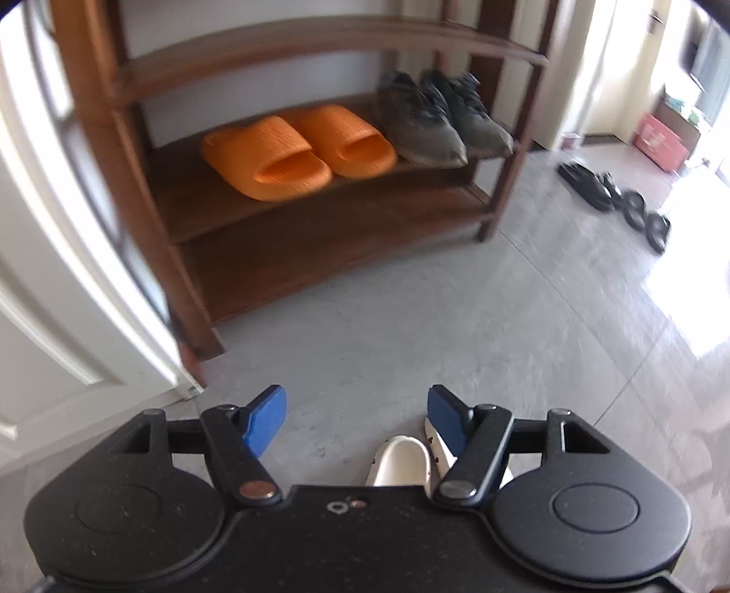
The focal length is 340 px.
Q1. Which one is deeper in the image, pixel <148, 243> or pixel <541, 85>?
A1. Pixel <541, 85>

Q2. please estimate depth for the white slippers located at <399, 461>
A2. 46.7 cm

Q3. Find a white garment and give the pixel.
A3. I can't tell, because I don't see any white garment.

